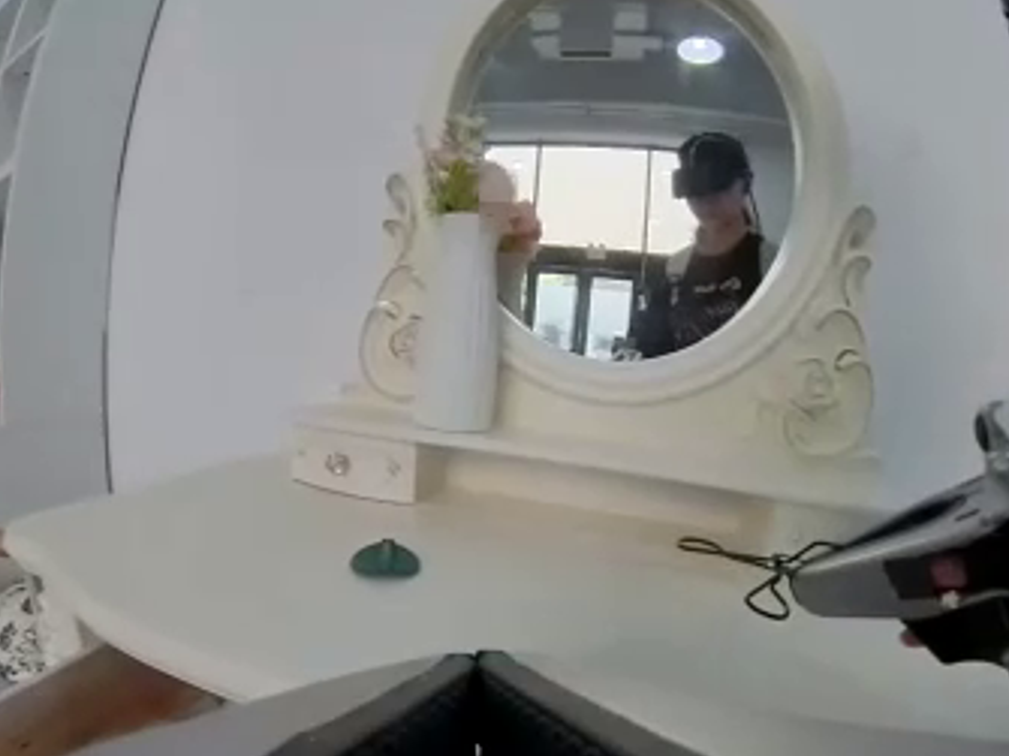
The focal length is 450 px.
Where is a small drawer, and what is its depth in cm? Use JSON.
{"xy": [341, 462], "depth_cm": 51.8}
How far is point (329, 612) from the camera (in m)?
0.293
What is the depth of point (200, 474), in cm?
53.3
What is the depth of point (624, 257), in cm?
53.7
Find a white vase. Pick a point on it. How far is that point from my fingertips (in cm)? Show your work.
Where the fingertips would meet: pixel (503, 653), depth ~ 11.0 cm
White vase: pixel (456, 393), depth ~ 49.1 cm
Ahead = object depth - fingertip depth = 49.1 - 11.0 = 38.1 cm
Right of the fingertips ~ -2.6 cm
Down from the fingertips ~ -10.9 cm
Distance = sqrt(ahead**2 + right**2 + down**2) = sqrt(38.1**2 + (-2.6)**2 + (-10.9)**2) = 39.7 cm
